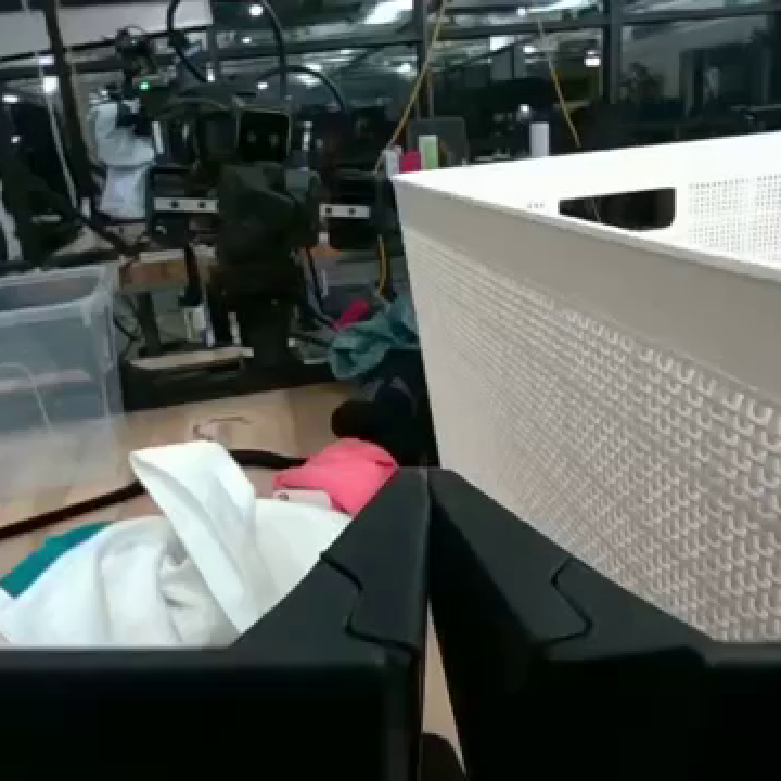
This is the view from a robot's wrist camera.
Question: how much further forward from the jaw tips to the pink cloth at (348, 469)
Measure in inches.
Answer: 12.7 inches

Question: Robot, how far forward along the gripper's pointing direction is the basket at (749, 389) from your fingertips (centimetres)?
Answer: 1.7 centimetres

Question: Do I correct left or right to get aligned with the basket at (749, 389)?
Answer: right

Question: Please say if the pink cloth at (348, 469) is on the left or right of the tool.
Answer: left

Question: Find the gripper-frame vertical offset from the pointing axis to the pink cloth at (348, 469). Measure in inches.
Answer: down: 6.4 inches

